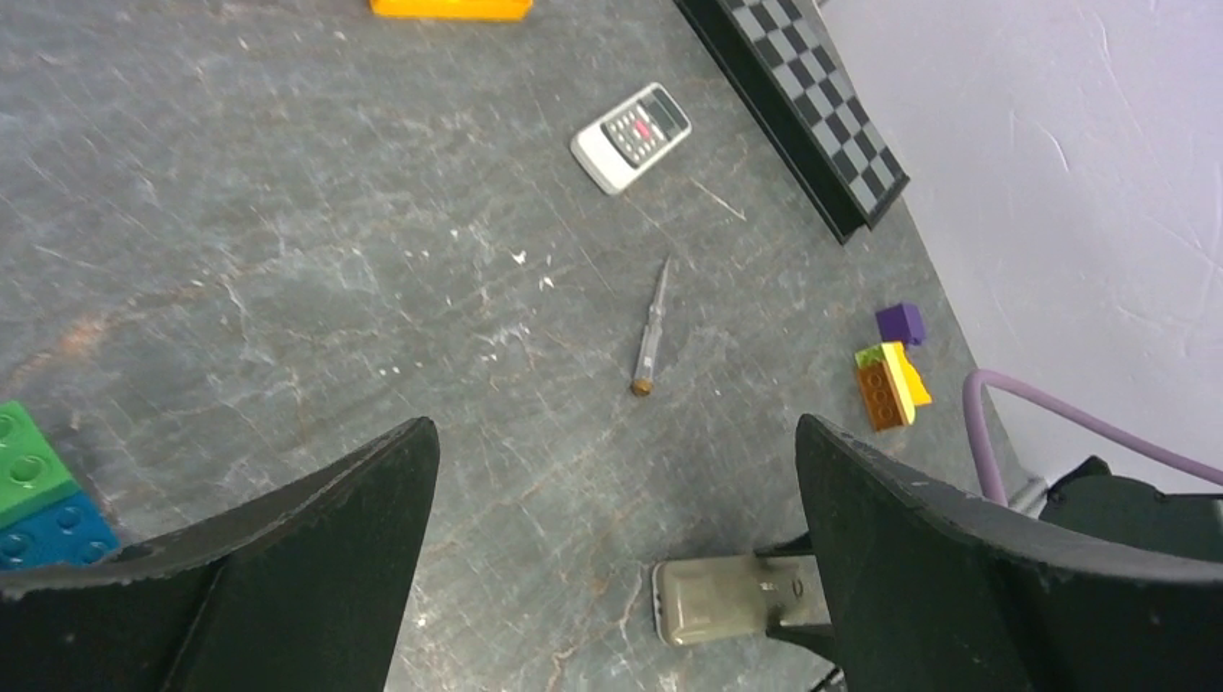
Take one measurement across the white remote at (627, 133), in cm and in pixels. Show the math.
Actual size ≈ 5.3 cm
Edge pixels: (610, 112), (653, 164)
Size in the image = √((653 − 610)² + (164 − 112)²) = 67 px
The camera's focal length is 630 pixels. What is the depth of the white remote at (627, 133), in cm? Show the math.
Distance = focal length × actual size / size in the image = 630 × 5.3 / 67 = 49.8 cm
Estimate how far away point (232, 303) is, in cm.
30.8
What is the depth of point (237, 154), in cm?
33.2
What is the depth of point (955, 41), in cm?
76.5
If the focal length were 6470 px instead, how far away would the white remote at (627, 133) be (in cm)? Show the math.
Distance = focal length × actual size / size in the image = 6470 × 5.3 / 67 = 511.8 cm
